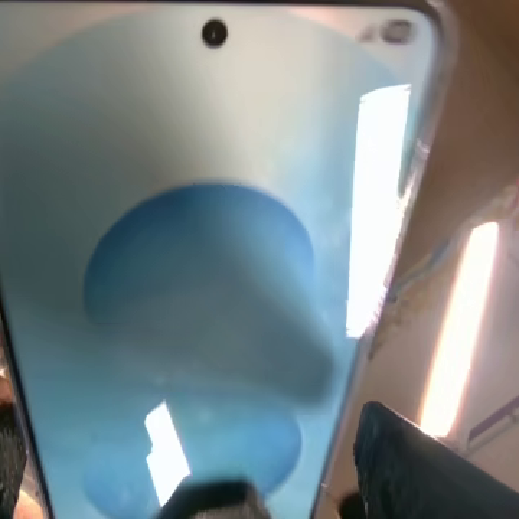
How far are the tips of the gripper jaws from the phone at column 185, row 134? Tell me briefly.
Looks like 5.8cm.
